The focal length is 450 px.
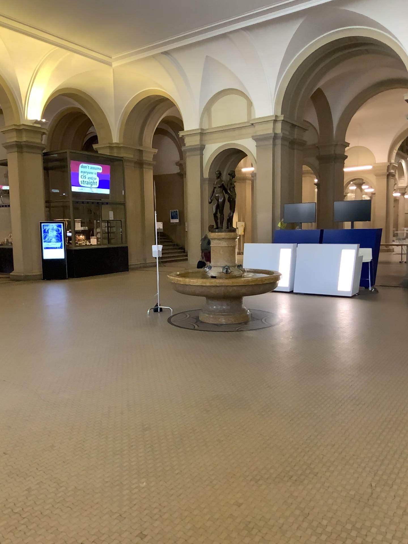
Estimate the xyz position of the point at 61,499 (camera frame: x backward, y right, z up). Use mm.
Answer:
(-2658, -833, -1374)

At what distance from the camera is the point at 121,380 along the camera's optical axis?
4648mm

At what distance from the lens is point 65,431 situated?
3533 mm

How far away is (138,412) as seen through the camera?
3875mm

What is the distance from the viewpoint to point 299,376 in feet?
15.4

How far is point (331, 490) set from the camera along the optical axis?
2695 millimetres

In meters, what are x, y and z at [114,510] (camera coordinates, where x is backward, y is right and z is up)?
(-2.55, -0.50, -1.38)

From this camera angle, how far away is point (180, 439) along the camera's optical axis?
3.37 m

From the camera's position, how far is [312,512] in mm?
2506

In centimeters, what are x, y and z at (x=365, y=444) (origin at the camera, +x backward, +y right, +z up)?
(-325, 117, -128)

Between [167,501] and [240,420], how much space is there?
46.5 inches

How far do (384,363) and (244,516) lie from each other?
306 centimetres

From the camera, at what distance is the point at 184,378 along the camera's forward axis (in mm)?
4699

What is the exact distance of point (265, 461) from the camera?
3.04m
